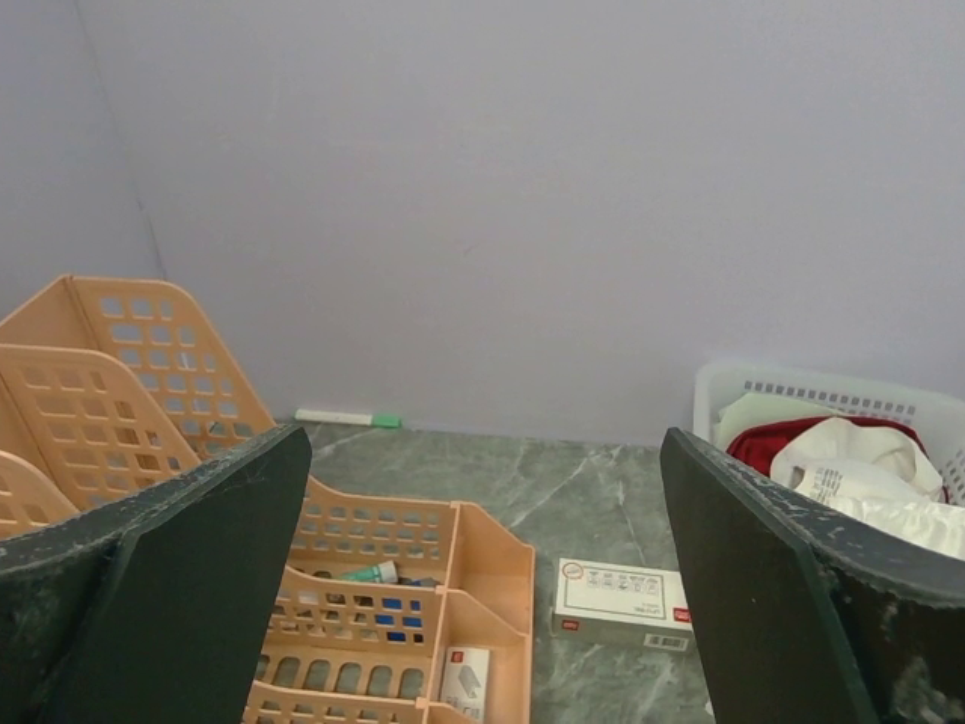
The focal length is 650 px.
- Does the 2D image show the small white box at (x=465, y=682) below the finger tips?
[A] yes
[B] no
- A
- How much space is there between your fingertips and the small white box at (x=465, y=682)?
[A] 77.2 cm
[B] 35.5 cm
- B
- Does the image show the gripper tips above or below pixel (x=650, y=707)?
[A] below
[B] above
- B
